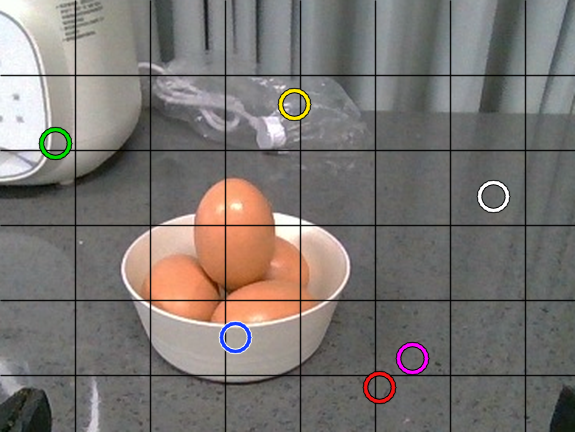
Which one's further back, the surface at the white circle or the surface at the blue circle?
surface at the white circle
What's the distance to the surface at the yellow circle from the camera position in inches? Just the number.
23
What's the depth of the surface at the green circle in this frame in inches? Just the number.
18
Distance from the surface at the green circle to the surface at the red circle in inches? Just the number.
12
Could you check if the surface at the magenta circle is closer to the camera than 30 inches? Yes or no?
yes
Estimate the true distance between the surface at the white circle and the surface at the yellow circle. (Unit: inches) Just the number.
8
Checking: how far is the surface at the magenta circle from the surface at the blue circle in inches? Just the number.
4
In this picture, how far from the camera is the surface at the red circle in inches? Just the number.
12
